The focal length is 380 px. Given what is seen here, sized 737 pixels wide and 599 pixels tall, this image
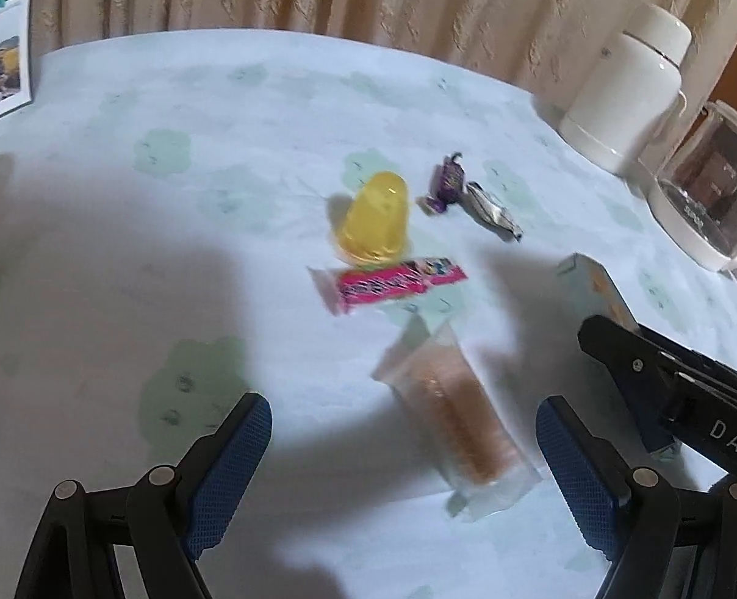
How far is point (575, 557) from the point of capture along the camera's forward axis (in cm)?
11.4

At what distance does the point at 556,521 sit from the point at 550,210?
0.243m

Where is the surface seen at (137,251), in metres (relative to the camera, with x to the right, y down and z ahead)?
(-0.120, -0.024, 0.166)

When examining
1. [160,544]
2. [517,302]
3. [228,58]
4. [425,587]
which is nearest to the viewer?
[160,544]

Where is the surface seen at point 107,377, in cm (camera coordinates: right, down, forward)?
(-10.9, 3.2, 12.5)

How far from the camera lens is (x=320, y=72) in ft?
1.183

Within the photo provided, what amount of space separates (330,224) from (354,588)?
17.8 cm

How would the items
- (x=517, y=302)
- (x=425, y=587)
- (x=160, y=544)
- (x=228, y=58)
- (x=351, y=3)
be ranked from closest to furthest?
(x=160, y=544), (x=425, y=587), (x=517, y=302), (x=228, y=58), (x=351, y=3)

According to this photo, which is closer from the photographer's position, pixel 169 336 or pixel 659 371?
pixel 659 371

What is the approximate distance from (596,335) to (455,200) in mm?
137

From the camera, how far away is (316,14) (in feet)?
2.129

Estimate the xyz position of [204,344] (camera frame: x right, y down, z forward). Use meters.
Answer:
(-0.069, 0.019, 0.146)

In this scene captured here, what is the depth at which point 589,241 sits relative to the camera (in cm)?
26.8

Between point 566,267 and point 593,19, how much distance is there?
1.005 metres

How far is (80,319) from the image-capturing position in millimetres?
136

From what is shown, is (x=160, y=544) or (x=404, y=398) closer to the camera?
(x=160, y=544)

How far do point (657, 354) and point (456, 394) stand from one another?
3.40 inches

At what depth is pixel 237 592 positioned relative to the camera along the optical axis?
0.297 feet

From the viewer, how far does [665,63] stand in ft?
0.913

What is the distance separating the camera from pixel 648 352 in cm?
11.9

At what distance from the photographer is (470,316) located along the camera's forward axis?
18.7 centimetres

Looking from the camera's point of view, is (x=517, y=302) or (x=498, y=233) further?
(x=498, y=233)

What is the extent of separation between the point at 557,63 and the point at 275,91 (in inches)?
35.04
